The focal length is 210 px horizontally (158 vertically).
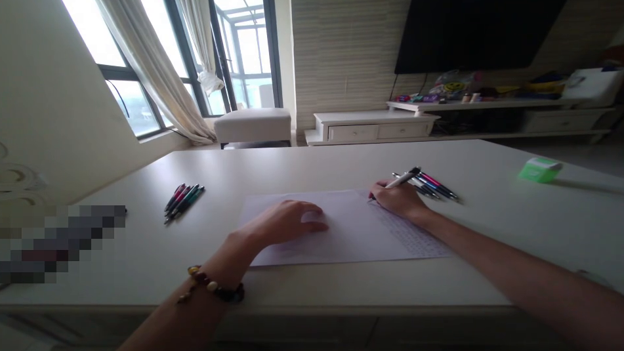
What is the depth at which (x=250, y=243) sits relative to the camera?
0.244 meters

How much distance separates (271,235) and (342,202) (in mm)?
204

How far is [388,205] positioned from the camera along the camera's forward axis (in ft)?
1.191

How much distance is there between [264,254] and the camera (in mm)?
290

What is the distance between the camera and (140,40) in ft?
4.206

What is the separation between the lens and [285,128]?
1925mm

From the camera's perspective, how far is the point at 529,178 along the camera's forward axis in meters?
0.539

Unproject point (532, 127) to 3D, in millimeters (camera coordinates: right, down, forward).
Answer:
(1812, -538, 1979)

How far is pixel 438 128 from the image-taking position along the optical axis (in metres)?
1.921

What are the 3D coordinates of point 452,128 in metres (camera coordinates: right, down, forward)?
(1.167, -0.532, 1.923)

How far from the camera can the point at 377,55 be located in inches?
70.96

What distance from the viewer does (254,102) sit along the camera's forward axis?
5.134 meters

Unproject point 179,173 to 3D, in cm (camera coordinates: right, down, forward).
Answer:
(-135.5, -2.1, 195.9)
